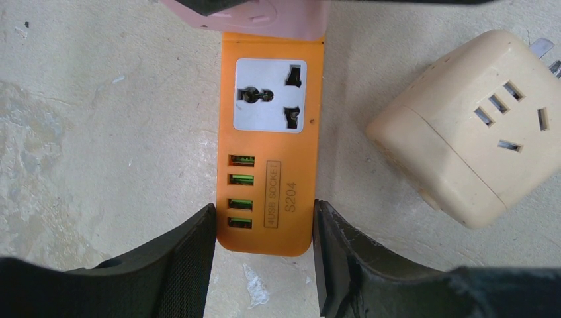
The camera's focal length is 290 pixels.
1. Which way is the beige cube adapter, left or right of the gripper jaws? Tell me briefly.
Pretty sure it's right.
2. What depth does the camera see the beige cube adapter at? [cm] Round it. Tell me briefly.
10 centimeters from the camera.
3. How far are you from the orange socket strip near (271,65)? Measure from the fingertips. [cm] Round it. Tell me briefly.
That's about 7 centimeters.
